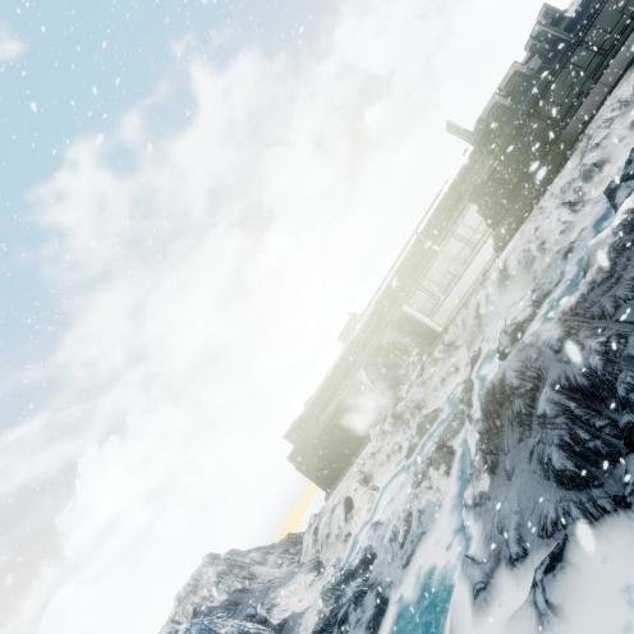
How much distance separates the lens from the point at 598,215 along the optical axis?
15025 mm

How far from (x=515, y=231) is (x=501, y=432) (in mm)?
15803

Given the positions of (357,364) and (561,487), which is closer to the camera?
(561,487)

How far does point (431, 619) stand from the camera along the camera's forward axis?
33.7ft

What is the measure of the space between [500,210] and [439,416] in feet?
38.2

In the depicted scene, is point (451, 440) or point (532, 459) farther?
point (451, 440)

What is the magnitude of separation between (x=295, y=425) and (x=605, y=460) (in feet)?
89.5

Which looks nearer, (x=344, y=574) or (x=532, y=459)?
(x=532, y=459)

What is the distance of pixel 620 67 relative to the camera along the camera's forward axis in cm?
1912

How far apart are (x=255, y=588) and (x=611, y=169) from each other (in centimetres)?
2766

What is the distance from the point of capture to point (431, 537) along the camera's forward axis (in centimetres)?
1226

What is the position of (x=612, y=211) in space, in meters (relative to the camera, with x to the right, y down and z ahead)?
(10.50, -3.79, 14.50)

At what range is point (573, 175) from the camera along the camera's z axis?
17.9 m

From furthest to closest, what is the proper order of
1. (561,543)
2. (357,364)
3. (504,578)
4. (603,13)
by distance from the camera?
(357,364)
(603,13)
(504,578)
(561,543)

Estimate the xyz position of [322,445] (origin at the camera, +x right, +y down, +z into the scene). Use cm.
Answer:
(41, 866, 2875)

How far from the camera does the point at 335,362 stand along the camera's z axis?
3048cm

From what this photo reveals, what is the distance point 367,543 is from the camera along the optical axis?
1678cm

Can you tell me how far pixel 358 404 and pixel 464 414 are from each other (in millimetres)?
12446

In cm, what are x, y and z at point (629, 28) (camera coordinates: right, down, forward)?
(1476, -1364, 1866)

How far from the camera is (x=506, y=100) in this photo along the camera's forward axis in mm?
22417

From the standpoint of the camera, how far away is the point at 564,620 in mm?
6390

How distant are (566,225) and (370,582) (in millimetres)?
14892

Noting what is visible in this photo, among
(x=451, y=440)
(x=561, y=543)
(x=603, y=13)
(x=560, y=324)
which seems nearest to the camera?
(x=561, y=543)
